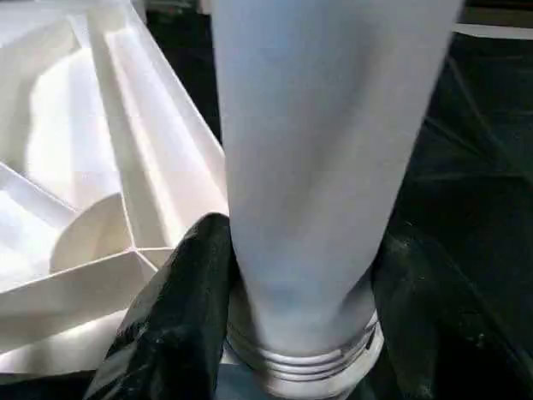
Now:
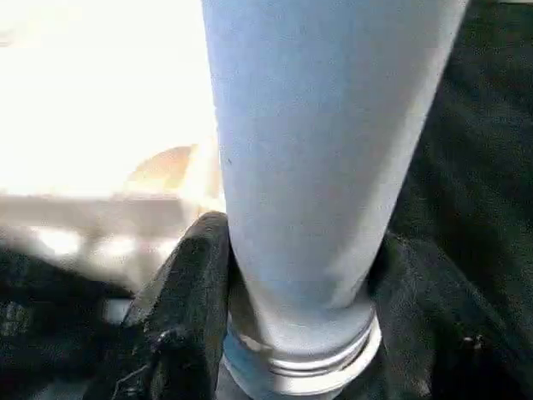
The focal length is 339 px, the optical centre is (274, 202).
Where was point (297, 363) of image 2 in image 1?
moved
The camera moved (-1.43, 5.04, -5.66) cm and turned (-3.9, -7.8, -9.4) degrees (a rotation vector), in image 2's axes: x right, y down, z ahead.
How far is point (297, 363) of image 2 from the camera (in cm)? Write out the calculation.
In image 1: it moved, so can't triangulate
Estimated depth ~ 9.9 cm
